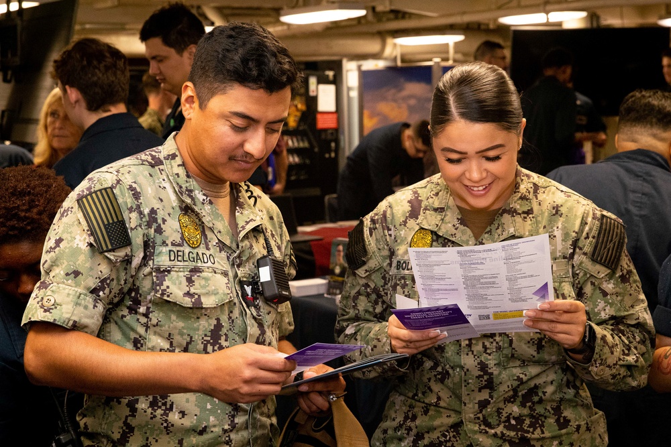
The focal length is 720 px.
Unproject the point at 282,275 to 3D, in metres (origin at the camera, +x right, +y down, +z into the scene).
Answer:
(-0.13, 0.13, 1.83)

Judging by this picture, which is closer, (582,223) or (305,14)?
(582,223)

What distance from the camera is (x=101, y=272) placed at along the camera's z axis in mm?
1535

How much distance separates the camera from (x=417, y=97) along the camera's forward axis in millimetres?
10258

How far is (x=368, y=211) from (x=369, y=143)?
23.6 inches

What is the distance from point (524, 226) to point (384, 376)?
578 millimetres

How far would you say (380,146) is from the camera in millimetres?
6117

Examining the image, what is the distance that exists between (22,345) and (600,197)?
2.44 meters

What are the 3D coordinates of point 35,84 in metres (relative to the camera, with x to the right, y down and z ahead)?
(-1.72, -0.80, 4.13)

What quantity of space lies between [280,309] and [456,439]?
23.6 inches

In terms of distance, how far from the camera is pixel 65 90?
331 centimetres

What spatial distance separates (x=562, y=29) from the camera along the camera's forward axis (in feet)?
25.7

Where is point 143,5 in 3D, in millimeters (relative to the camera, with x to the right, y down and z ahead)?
(-2300, -2627, 8656)

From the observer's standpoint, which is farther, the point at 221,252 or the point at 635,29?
the point at 635,29

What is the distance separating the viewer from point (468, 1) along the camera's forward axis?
9.91 meters

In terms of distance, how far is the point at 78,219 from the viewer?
60.4 inches

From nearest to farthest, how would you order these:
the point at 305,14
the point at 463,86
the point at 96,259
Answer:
1. the point at 96,259
2. the point at 463,86
3. the point at 305,14

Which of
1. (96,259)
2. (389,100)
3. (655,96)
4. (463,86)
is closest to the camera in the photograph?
(96,259)

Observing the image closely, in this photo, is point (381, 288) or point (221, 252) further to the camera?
point (381, 288)

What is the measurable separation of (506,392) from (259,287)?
74cm

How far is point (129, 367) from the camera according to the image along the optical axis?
148 cm

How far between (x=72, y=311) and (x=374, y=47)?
984 cm

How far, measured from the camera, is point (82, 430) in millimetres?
1691
